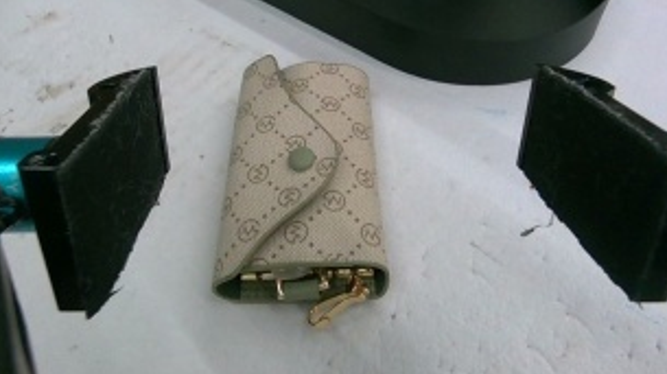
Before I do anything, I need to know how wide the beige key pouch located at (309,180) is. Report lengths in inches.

Approximately 2.3in.

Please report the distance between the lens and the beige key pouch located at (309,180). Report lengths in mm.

Approximately 176mm.

